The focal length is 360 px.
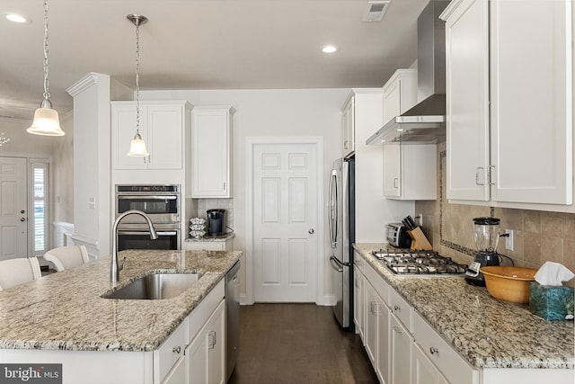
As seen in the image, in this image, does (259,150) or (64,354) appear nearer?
(64,354)

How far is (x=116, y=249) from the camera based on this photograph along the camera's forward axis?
1.99 metres

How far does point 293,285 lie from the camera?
473 cm

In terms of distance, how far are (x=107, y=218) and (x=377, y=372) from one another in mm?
3242

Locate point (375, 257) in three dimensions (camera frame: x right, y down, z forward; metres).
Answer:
(0.68, 0.51, 2.81)

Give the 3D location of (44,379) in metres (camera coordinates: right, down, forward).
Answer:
(-0.85, 0.66, 1.26)

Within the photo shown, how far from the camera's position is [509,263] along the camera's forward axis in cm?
198

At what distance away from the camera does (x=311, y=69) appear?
3908 mm

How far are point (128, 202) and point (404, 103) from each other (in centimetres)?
315

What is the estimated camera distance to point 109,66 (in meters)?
3.82

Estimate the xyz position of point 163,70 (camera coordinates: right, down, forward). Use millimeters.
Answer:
(-1365, -1340, 3977)

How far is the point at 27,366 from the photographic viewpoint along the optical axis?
1.27 metres

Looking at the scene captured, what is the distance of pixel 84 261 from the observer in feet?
9.12

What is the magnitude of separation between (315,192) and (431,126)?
254 centimetres

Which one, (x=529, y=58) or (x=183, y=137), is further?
(x=183, y=137)

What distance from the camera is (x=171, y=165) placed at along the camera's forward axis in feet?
13.7

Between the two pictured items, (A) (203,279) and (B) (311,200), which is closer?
(A) (203,279)

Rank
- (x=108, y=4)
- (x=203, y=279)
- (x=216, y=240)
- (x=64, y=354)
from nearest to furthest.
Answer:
1. (x=64, y=354)
2. (x=203, y=279)
3. (x=108, y=4)
4. (x=216, y=240)

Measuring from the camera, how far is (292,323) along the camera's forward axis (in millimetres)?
3980

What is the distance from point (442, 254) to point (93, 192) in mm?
3720

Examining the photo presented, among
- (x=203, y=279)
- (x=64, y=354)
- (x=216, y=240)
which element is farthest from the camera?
(x=216, y=240)

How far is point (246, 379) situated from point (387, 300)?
1311mm

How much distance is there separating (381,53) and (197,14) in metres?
1.76
